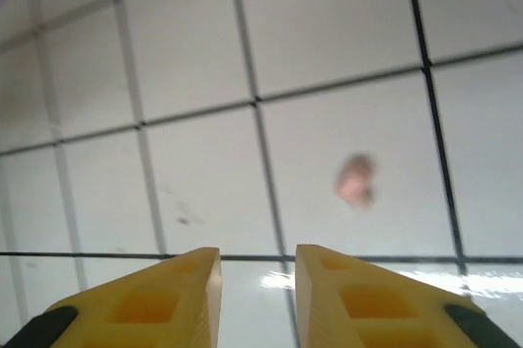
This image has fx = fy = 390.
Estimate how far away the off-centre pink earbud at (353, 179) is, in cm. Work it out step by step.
Real size ≈ 2.9 cm
Endpoints: (353, 205), (355, 153)
Size in the image = √((355 - 353)² + (205 - 153)²) = 52 px
Depth = focal length · real size / size in the image = 390 · 2.9 / 52 = 21.8 cm
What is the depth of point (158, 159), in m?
0.29
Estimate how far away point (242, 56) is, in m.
0.25
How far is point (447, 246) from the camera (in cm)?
19.9
